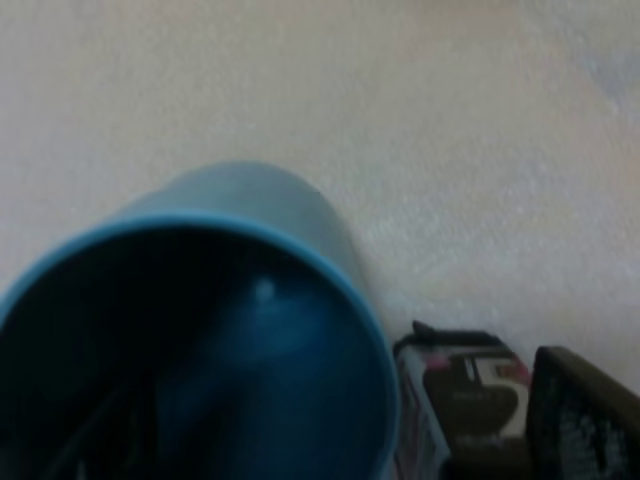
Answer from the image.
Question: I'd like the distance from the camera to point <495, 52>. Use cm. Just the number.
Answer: 18.1

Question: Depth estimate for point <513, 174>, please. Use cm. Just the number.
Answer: 19.0

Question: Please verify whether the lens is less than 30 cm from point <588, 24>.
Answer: yes

